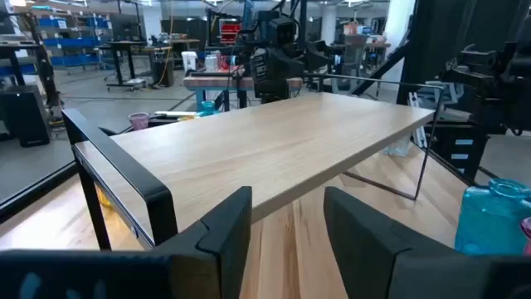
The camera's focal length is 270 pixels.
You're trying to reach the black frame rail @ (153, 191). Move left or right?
left
